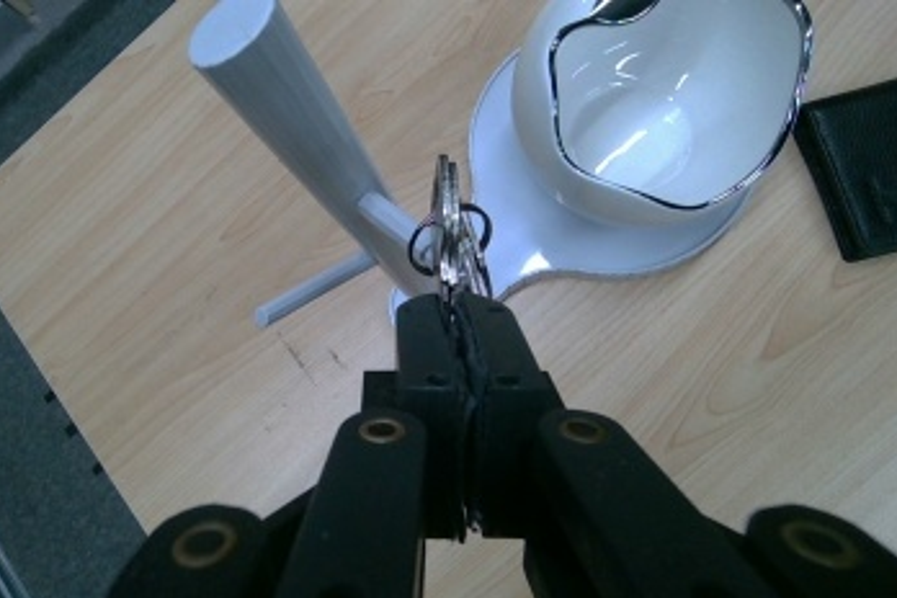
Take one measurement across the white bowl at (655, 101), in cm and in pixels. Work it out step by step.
True size: about 13.2 cm
Opposite edges: (514, 112), (795, 112)
Size in pixels = 795 - 514 = 281 px
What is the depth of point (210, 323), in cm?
37.7
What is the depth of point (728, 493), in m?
0.30
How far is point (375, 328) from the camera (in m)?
0.35
